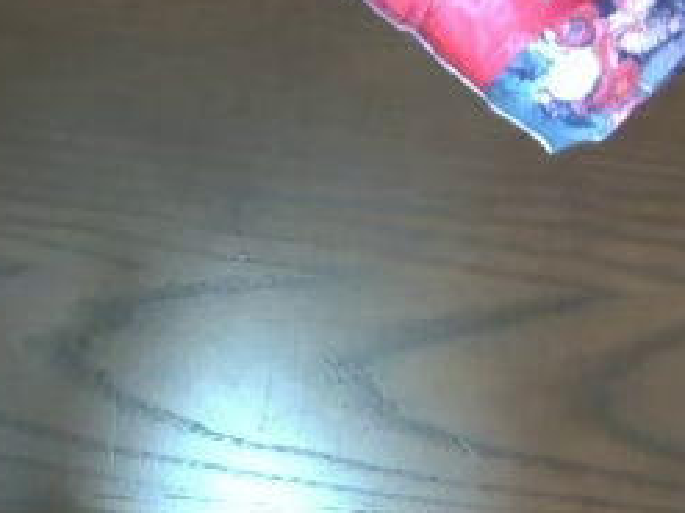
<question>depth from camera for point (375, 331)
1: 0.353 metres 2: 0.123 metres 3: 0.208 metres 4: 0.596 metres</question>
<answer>1: 0.353 metres</answer>
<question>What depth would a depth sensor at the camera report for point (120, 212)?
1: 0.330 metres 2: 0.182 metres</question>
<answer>1: 0.330 metres</answer>
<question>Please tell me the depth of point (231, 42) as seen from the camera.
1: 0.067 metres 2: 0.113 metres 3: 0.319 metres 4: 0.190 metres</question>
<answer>3: 0.319 metres</answer>
